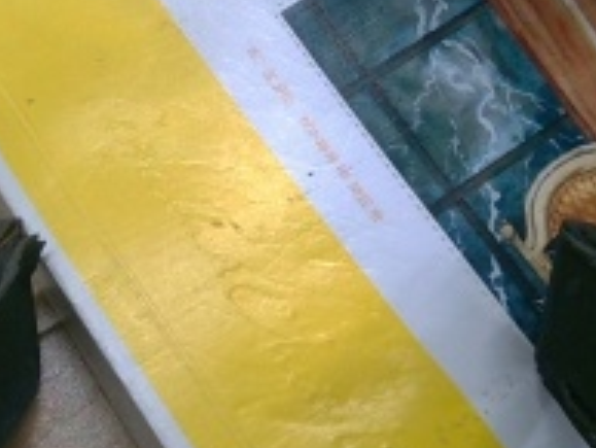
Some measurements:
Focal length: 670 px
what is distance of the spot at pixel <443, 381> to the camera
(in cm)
Approximately 9.8 cm.
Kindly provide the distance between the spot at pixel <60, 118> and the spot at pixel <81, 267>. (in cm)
Approximately 2.6 cm.
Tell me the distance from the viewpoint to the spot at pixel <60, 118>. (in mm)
Approximately 103 mm.
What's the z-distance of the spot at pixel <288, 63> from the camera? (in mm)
Approximately 117 mm.
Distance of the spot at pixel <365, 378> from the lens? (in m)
Approximately 0.095 m.
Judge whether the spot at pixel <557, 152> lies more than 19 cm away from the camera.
No.
